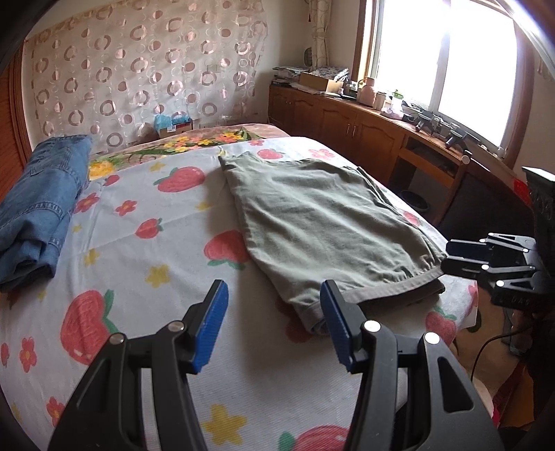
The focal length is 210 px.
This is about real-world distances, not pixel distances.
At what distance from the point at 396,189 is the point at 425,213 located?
0.944ft

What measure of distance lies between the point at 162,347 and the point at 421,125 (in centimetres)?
147.9

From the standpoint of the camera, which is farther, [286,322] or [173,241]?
[173,241]

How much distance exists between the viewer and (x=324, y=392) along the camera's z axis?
117mm

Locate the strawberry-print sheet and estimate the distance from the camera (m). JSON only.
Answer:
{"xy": [145, 250], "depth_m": 0.196}

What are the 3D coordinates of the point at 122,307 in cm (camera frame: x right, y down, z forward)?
(-13.8, 6.9, 14.6)

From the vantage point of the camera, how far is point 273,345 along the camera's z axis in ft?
0.473

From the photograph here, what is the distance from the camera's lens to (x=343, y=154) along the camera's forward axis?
4.882 feet

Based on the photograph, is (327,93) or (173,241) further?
(327,93)

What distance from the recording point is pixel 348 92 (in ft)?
4.839

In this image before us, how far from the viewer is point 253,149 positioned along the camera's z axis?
395 mm

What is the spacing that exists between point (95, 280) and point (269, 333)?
0.606 ft

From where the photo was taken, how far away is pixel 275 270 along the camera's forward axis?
0.177 m

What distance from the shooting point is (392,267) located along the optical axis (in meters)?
0.186

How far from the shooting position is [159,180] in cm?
29.8

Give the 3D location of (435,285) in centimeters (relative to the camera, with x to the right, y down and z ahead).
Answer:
(16.9, 5.8, 17.4)

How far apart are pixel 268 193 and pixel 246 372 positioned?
186mm

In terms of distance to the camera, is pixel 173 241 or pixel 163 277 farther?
pixel 173 241

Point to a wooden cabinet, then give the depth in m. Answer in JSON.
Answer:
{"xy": [347, 121], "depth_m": 1.330}

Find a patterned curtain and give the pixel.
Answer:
(138,66)
